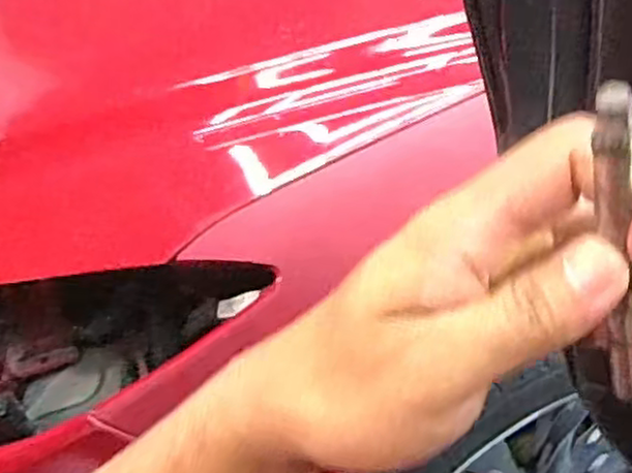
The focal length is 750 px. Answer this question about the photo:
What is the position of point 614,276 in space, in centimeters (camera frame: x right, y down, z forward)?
(8.0, 1.1, 19.4)

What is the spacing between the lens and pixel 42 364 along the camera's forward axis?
35.05 inches

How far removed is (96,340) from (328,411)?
0.747m

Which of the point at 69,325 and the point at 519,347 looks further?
the point at 69,325

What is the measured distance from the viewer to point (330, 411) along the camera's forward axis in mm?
216

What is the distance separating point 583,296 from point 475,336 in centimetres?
3.1

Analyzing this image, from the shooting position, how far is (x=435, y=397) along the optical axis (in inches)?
7.93

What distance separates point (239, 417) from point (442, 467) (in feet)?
1.919

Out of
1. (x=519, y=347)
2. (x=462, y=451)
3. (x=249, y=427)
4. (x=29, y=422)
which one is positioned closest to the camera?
(x=519, y=347)

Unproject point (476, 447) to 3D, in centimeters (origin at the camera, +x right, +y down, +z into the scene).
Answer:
(17.3, 22.9, 78.7)

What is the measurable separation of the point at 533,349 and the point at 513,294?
0.052 feet

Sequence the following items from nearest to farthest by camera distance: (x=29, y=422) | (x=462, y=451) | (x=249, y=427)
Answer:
(x=249, y=427) < (x=462, y=451) < (x=29, y=422)

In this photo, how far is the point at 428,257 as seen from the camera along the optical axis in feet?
0.688

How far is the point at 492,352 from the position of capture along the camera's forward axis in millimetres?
199

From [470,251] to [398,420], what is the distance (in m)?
0.051

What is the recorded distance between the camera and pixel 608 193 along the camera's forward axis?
0.182m

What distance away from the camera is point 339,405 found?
21.4cm

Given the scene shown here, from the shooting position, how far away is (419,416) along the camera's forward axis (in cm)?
20.4

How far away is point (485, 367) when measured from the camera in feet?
0.656

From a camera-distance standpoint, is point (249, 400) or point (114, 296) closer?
point (249, 400)

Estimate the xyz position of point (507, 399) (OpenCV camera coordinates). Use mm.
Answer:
(206, 175, 783)

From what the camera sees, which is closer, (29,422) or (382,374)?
(382,374)

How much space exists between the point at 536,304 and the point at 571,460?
787mm
